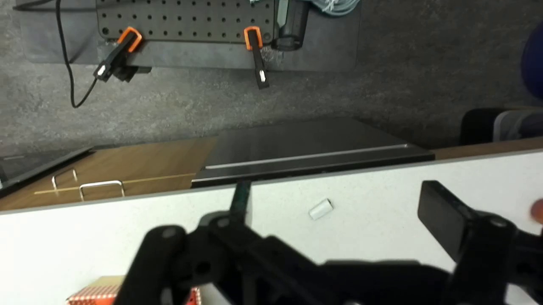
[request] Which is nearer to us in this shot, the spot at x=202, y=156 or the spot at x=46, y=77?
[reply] spot at x=202, y=156
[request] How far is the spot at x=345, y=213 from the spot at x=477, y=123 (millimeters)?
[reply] 1104
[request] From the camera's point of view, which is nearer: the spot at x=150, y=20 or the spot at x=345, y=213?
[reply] spot at x=150, y=20
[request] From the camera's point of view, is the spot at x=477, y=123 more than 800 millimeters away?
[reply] Yes.
